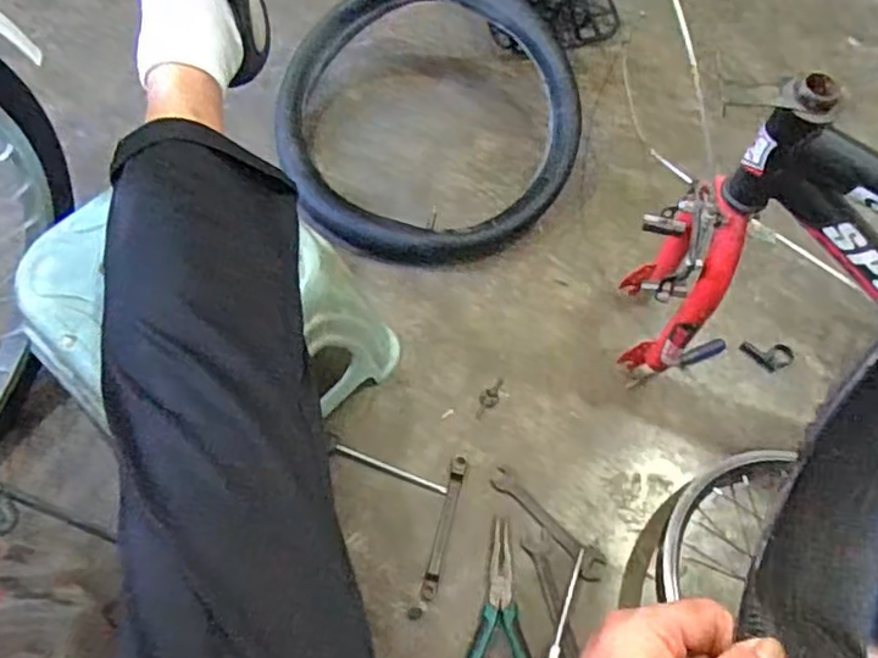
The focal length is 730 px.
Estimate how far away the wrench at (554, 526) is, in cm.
75.6
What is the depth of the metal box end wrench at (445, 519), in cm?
74.2
